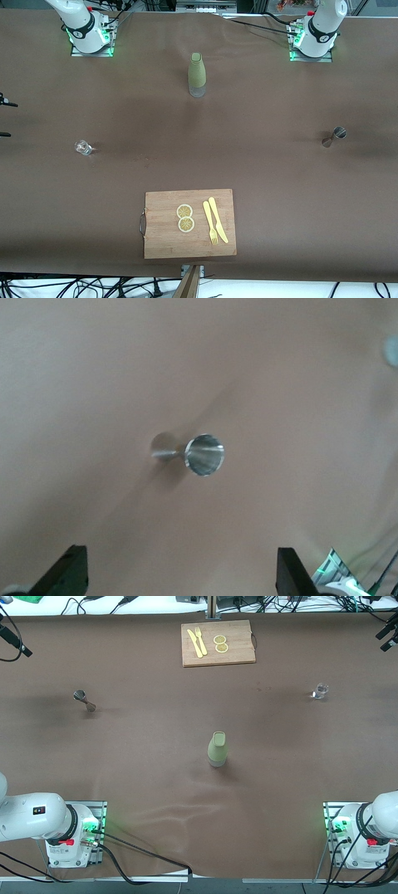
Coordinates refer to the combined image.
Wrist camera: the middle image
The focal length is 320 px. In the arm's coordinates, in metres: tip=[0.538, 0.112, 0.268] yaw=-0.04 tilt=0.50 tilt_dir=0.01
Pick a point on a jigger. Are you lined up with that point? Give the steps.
Jigger: at (194, 454)
Where the gripper would land: (90, 469)
Gap right in the picture ≈ 0.101 m
Gap up in the picture ≈ 0.022 m
Picture right, in the arm's axes = (cos(yaw), sin(yaw)) = (cos(-0.04), sin(-0.04)) = (0.999, -0.040)
Picture up, in the arm's axes = (-sin(yaw), cos(yaw)) = (0.040, 0.999)
Move = gap right * picture right + gap up * picture up = 0.101 * (0.999, -0.040) + 0.022 * (0.040, 0.999) = (0.102, 0.018) m
Goal = tip + move = (0.538, 0.112) + (0.102, 0.018) = (0.640, 0.130) m
Distance to move = sqrt(0.102^2 + 0.018^2) = 0.104 m
Lined up (within 0.02 m)? 0.104 >= 0.02, so no
